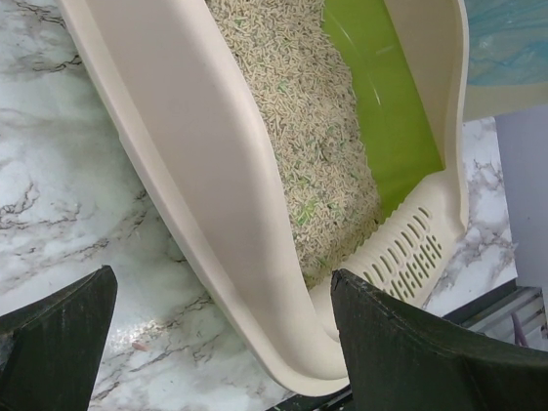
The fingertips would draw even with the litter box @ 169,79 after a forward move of 8.9cm.
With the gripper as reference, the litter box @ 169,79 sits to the left.
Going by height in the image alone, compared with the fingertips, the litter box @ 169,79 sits higher.
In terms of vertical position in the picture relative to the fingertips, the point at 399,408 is further down.
